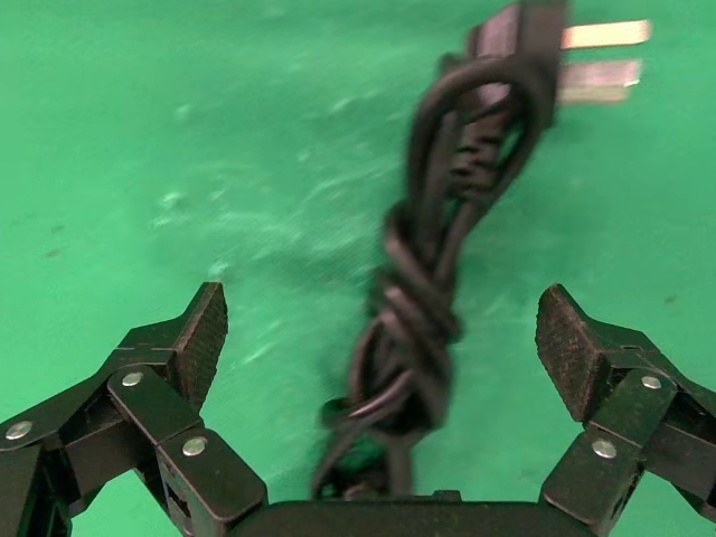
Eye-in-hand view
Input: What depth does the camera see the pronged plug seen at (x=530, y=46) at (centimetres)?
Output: Approximately 12.5 cm.
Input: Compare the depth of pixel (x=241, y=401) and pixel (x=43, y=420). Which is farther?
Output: Pixel (x=241, y=401).
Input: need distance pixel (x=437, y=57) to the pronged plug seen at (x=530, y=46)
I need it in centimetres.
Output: Approximately 4.5 cm.
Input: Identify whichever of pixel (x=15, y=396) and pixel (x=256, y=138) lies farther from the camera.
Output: Pixel (x=15, y=396).
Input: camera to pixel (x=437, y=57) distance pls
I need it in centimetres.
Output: Approximately 16.4 cm.
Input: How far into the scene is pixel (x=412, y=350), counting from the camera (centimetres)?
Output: Approximately 15.5 cm.
